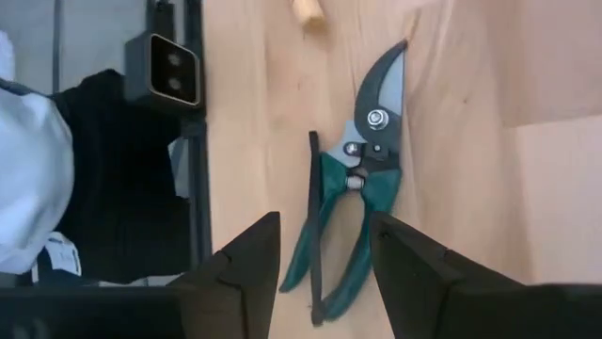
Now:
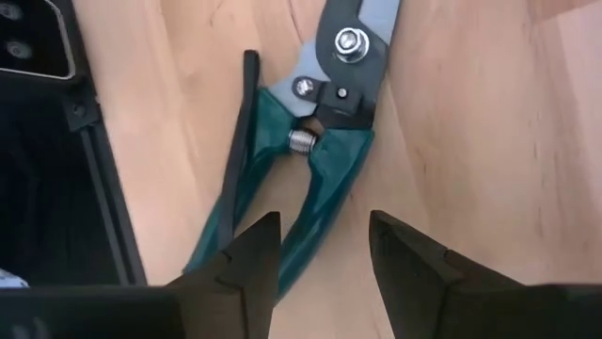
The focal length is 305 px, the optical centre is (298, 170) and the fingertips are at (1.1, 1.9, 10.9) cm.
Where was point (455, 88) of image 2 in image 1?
[451, 157]
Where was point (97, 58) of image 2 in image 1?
[212, 93]
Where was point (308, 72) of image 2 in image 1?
[352, 138]
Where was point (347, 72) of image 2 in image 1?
[377, 136]
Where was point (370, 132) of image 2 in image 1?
[399, 170]
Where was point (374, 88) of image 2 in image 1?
[396, 143]
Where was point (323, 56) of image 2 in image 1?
[360, 128]
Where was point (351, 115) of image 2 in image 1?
[385, 159]
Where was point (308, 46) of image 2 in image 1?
[350, 123]
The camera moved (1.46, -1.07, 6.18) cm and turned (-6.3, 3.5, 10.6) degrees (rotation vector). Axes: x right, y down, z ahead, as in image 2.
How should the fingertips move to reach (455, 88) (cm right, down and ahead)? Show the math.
In image 1: (451, 157)
Lens distortion: small
With the camera's turn undone = (451, 157) rotated by (6.3, -3.5, -10.6) degrees = (423, 98)
Shift in x = 423 − 455 = -32 px
Pixels from centre = 423 − 298 = 125 px
Depth = (focal length × move right − pixels from centre × move ahead) ÷ shift = (305 × 1.46 − 125 × 6.18) ÷ (-32) = (445.3 − 772.5) ÷ (-32) = -327.2 ÷ (-32) = 10.2 cm
Right of the camera = (x − centre x) × depth ÷ focal length = (455 − 298) × 10.2 ÷ 305 = 5.3 cm
Down from the camera = (y − centre y) × depth ÷ focal length = (88 − 170) × 10.2 ÷ 305 = -2.7 cm
Offset = (right, down, depth) − fingertips = (5.3, -2.7, 10.2) − (1.1, 1.9, 10.9) = (4.2, -4.6, -0.7) cm
Between the fingers? no
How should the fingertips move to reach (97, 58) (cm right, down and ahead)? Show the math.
In image 1: (212, 93)
Lens distortion: small
With the camera's turn undone = (212, 93) rotated by (6.3, -3.5, -10.6) degrees = (172, 74)
Shift in x = 172 − 97 = 75 px
Pixels from centre = 172 − 298 = -126 px
Depth = (focal length × move right − pixels from centre × move ahead) ÷ shift = (305 × 1.46 − (-126) × 6.18) ÷ 75 = (445.3 − (-778.68)) ÷ 75 = 1223.98 ÷ 75 = 16.3 cm
Right of the camera ≈ -10.9 cm
Down from the camera ≈ -6.0 cm
Offset = (right, down, depth) − fingertips = (-10.9, -6.0, 16.3) − (1.1, 1.9, 10.9) = (-12.0, -7.9, 5.4) cm
Between the fingers? no
